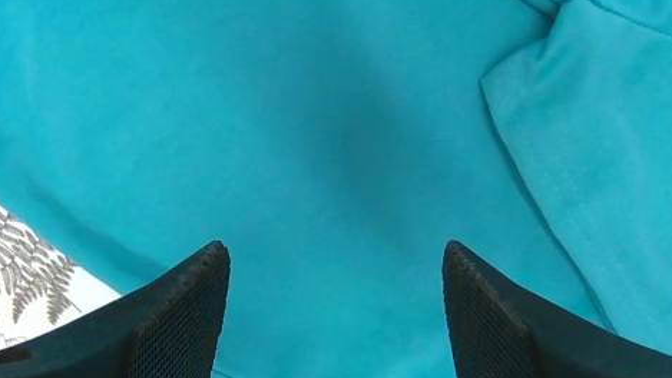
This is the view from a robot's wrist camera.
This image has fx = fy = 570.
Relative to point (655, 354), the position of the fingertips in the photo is higher.
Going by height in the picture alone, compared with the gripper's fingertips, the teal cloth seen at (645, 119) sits higher.
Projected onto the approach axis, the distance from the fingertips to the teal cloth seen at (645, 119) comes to 8.2 cm.
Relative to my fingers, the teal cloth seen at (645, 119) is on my right.
